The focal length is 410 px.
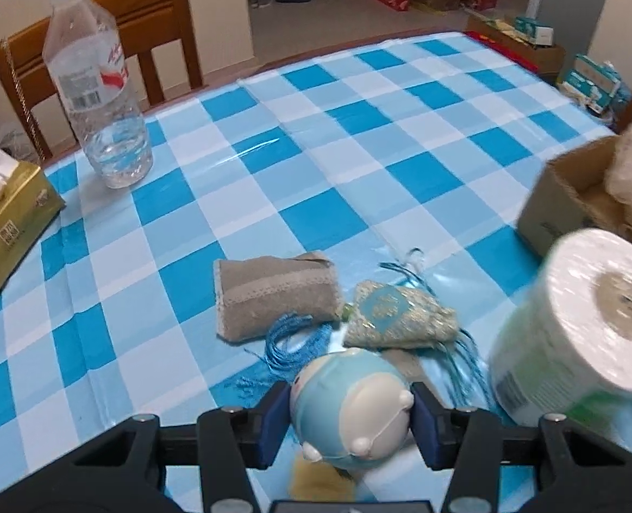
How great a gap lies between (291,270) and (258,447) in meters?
0.189

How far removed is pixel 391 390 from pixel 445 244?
0.716ft

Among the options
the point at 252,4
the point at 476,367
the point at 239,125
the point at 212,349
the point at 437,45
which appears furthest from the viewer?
the point at 252,4

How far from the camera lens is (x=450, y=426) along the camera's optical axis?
0.328 ft

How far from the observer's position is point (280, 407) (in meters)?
0.125

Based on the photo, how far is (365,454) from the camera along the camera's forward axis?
117mm

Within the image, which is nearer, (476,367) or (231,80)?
(476,367)

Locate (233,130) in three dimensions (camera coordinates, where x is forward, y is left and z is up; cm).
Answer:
(42.3, 9.1, 13.8)

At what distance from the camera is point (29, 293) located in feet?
1.017

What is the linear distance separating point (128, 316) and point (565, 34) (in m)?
2.320

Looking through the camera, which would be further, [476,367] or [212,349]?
[212,349]

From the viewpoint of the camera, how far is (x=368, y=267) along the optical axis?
309 mm

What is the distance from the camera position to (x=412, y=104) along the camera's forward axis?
1.458 feet

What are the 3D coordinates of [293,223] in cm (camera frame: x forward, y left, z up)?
(33.9, 1.9, 2.8)

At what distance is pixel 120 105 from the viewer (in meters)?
0.316

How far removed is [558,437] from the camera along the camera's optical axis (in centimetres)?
7.6

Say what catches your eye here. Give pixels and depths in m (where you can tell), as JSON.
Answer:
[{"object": "pale blue round plush toy", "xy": [350, 411], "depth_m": 0.120}, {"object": "grey fabric pouch", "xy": [274, 297], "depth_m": 0.274}, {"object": "water bottle", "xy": [95, 88]}, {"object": "cardboard box", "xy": [568, 202], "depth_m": 0.252}]

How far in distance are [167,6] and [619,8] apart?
1.737 metres
